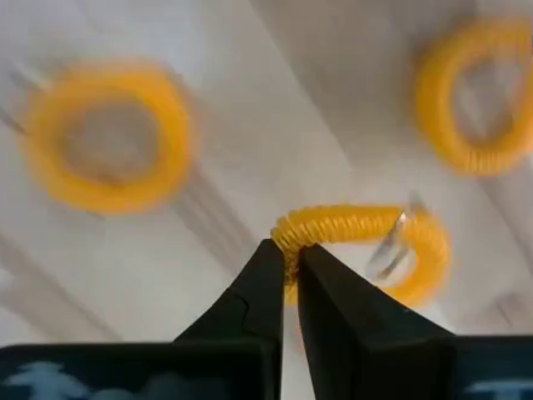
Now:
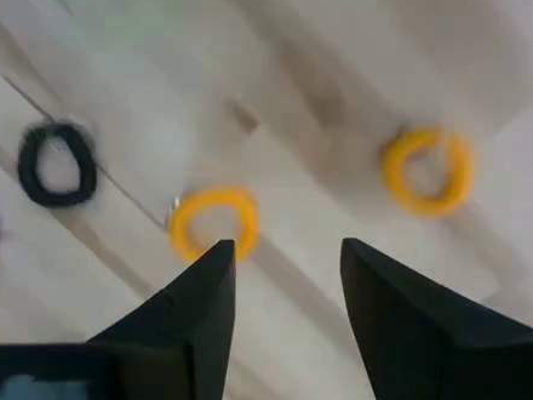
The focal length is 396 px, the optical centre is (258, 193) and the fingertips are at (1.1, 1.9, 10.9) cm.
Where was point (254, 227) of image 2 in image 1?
[183, 148]
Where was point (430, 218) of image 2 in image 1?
[466, 173]
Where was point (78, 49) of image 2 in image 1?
out of view
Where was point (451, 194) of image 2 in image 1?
[510, 138]
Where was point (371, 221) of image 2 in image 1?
[376, 163]
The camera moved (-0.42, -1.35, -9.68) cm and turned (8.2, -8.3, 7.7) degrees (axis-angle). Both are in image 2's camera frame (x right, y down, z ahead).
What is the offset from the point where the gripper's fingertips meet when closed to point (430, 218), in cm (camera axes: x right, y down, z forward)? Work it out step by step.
In image 1: (466, 173)
Lens distortion: small
With the camera's turn undone = (466, 173) rotated by (-8.2, 8.3, -7.7) degrees = (544, 196)
Shift in x = 544 - 430 = 114 px
Pixels from centre = 544 - 258 = 286 px
Depth = (focal length * move right - pixels from centre * move ahead) / shift = (396 * (-0.42) - 286 * (-9.68)) / 114 = (-166.32 - (-2768.48)) / 114 = 2602.16 / 114 = 22.8 cm
Right of the camera = (x - centre x) * depth / focal length = (430 - 258) * 22.8 / 396 = 9.9 cm
Down from the camera = (y - centre y) * depth / focal length = (218 - 193) * 22.8 / 396 = 1.4 cm
Offset = (right, down, depth) - fingertips = (9.9, 1.4, 22.8) - (1.1, 1.9, 10.9) = (8.8, -0.5, 11.9) cm
Would closing now pinch that exact spot? no
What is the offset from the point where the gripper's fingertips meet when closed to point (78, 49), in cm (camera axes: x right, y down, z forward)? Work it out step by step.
In image 1: out of view, so can't triangulate
Depth by eye ~ 21.8 cm
Right of the camera ~ -10.0 cm
Down from the camera ~ -8.1 cm
Offset = (right, down, depth) - fingertips = (-10.0, -8.1, 21.8) - (1.1, 1.9, 10.9) = (-11.1, -10.0, 10.9) cm
Would closing now pinch that exact spot? no
